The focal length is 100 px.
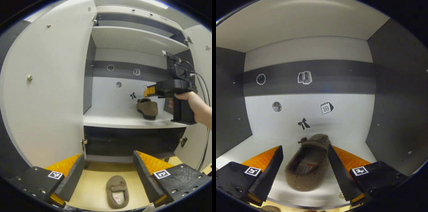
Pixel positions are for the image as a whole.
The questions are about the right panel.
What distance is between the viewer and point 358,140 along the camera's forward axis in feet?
0.999

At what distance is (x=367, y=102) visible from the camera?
0.914 feet

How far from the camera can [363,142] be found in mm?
301

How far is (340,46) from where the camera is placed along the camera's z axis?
0.244m

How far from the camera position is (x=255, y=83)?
268 mm

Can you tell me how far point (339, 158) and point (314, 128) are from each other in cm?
19.9

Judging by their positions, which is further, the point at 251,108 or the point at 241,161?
the point at 251,108

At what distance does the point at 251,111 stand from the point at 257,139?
0.130 m

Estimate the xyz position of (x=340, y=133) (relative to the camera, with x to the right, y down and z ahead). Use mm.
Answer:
(65, 104, 299)

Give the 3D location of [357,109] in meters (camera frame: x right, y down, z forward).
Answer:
(0.111, 0.011, 0.283)

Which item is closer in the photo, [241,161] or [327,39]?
[241,161]

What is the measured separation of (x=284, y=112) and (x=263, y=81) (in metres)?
0.149

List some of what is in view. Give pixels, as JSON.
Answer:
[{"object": "shelved shoe", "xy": [308, 165]}]

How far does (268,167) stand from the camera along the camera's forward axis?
0.067m

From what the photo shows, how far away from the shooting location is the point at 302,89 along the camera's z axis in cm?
27.2

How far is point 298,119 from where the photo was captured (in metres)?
0.291

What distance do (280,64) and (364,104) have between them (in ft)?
1.007
